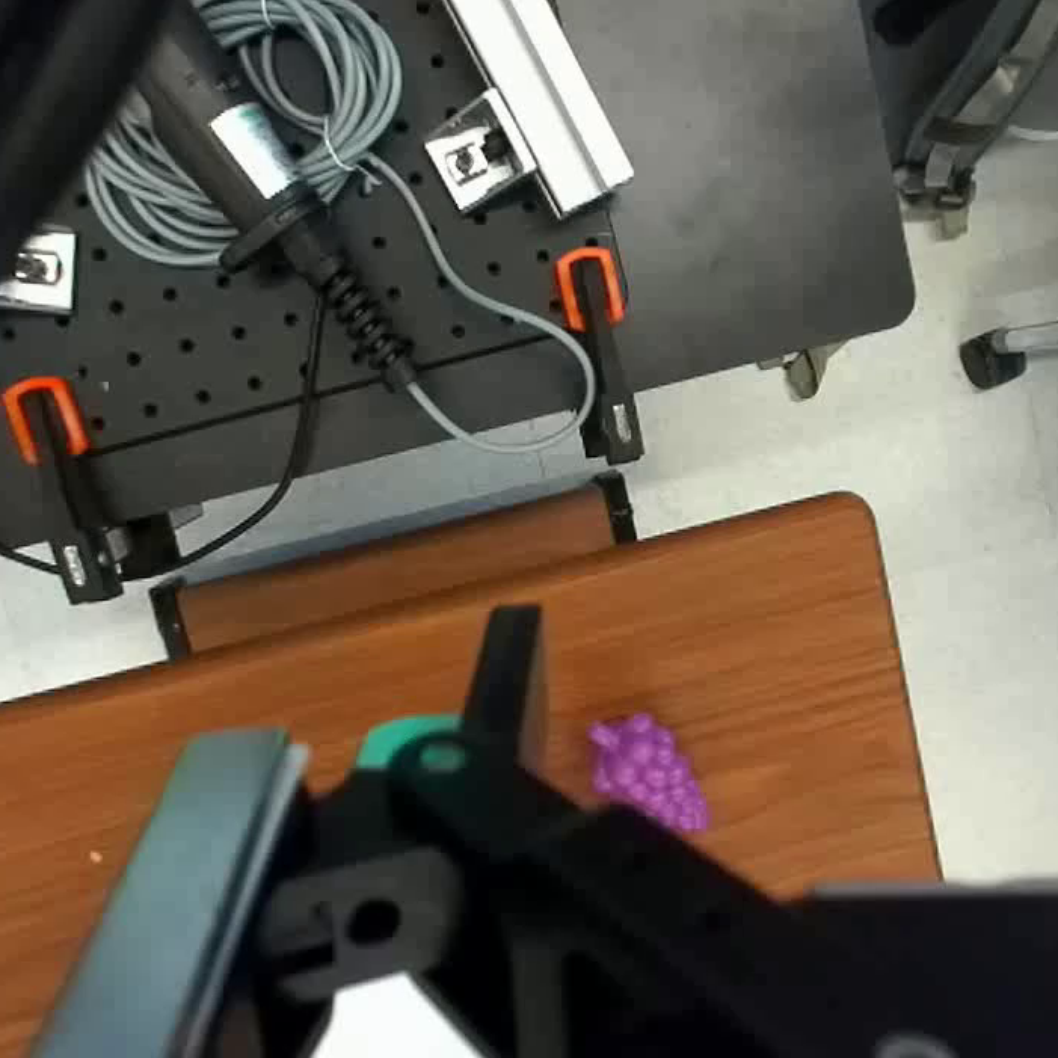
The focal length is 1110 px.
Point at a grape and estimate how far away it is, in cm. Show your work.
Position in the image: (652, 771)
Edges: (594, 791), (692, 767)
Size in the image = sqrt((692 - 594)^2 + (791 - 767)^2) = 101 px
Real size: about 5.0 cm
Depth = focal length * real size / size in the image = 1110 * 5.0 / 101 = 55.0 cm
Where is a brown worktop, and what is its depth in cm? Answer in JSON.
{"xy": [779, 651], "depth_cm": 57.2}
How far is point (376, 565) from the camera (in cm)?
67.7
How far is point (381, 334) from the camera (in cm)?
54.4
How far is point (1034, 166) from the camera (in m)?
1.42
